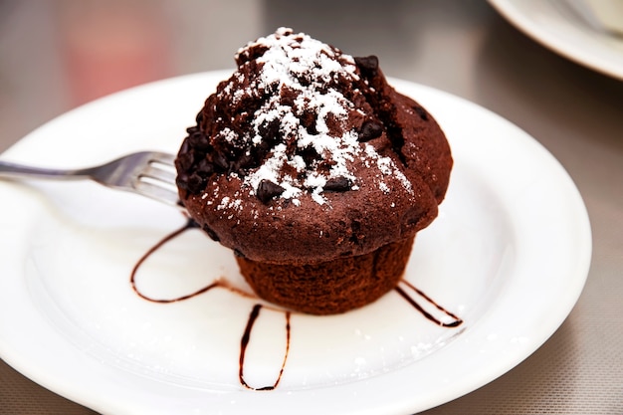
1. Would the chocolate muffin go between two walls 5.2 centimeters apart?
no
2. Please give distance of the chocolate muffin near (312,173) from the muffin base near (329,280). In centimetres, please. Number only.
3.9
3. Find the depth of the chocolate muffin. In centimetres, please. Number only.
34.1
